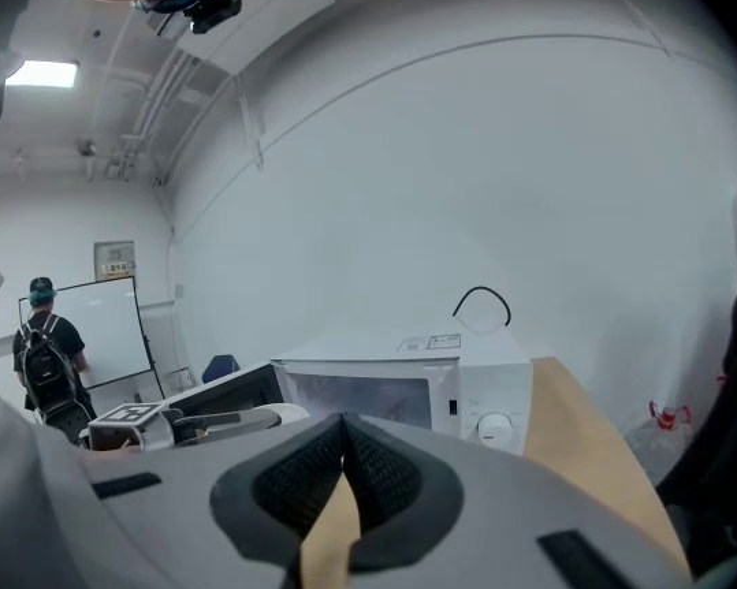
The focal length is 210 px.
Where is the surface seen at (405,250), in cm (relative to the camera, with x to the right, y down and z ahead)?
(13.9, -16.4, 76.9)

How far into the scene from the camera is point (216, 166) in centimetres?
122.8

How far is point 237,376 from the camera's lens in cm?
28.9

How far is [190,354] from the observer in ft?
5.416

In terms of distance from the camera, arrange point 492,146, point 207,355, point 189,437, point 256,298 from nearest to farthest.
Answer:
point 189,437 → point 492,146 → point 256,298 → point 207,355

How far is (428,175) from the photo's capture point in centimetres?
70.8

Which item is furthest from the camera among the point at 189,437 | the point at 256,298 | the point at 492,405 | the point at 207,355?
the point at 207,355

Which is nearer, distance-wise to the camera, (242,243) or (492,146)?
(492,146)

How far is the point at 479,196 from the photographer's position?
650mm

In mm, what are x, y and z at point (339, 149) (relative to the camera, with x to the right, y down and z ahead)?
(-117, -661, 833)

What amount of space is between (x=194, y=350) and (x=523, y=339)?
248.5 centimetres

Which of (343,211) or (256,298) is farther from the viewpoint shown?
(256,298)

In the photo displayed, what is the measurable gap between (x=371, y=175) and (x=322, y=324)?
27.21 inches

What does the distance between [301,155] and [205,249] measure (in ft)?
3.606

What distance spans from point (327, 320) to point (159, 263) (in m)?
2.108

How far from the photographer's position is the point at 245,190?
1100 mm

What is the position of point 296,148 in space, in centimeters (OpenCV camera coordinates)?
(-36.2, -77.7, 92.6)

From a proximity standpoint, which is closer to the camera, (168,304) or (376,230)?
(376,230)

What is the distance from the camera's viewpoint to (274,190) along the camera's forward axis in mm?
1003

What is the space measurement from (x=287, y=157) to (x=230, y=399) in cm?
115.6

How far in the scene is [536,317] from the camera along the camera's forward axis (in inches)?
23.95

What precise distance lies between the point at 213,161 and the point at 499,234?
1968 millimetres

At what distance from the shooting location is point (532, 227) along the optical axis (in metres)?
0.592
